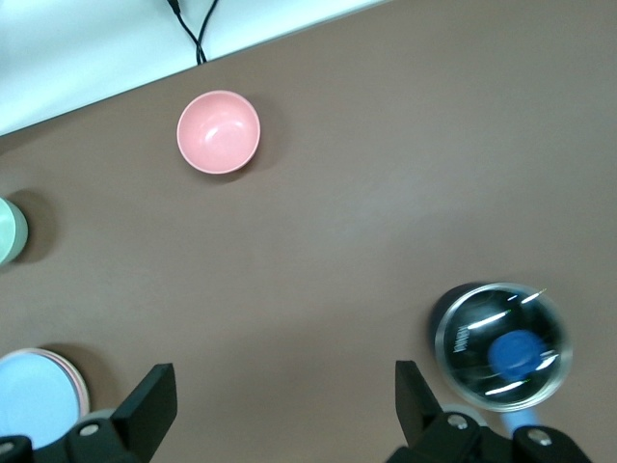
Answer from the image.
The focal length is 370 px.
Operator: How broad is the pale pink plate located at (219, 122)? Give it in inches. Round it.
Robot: The breadth of the pale pink plate located at (219, 122) is about 5 inches.
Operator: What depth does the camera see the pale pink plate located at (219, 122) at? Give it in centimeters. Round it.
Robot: The estimated depth of the pale pink plate located at (219, 122) from the camera is 63 centimeters.
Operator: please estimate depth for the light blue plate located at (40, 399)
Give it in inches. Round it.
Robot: Relative to the camera, the light blue plate located at (40, 399) sits at a depth of 24 inches.
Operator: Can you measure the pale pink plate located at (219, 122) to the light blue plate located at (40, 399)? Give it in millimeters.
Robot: Taking depth into account, the pale pink plate located at (219, 122) and the light blue plate located at (40, 399) are 550 millimeters apart.
